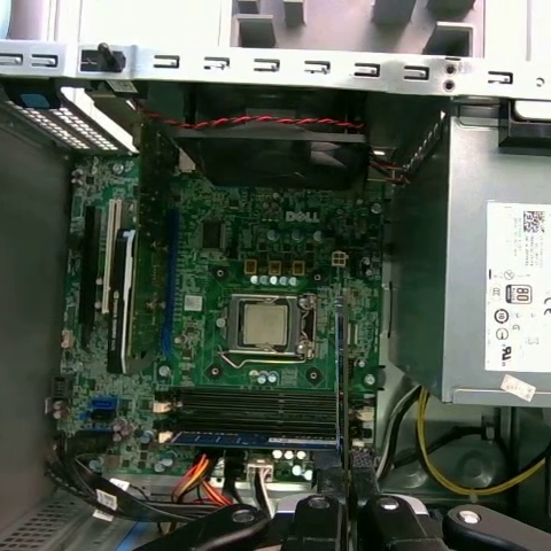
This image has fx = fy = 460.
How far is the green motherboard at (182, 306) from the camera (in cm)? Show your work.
Actual size ≈ 24.2 cm
Edges: (66, 296), (380, 324)
Apparent size = √((380 − 66)² + (324 − 296)²) = 315 px
Distance from the camera = focal length × actual size / apparent size = 460 × 24.2 / 315 = 35.3 cm
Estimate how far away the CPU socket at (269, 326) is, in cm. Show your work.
Actual size ≈ 6.6 cm
Edges: (227, 326), (315, 326)
Apparent size = 315 − 227 = 88 px
Distance from the camera = focal length × actual size / apparent size = 460 × 6.6 / 88 = 34.5 cm
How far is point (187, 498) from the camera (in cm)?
29.4
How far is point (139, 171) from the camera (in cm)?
28.2
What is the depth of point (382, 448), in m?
0.344
